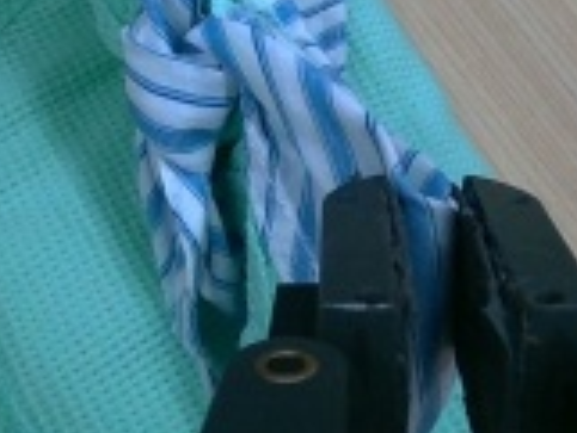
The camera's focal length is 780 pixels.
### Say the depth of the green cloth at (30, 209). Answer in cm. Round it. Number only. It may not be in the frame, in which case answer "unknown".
18

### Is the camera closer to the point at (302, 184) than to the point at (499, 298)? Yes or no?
no

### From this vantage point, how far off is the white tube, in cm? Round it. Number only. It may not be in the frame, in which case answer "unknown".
unknown

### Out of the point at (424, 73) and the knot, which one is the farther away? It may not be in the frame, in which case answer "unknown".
point at (424, 73)

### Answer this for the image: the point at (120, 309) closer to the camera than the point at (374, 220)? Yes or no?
no

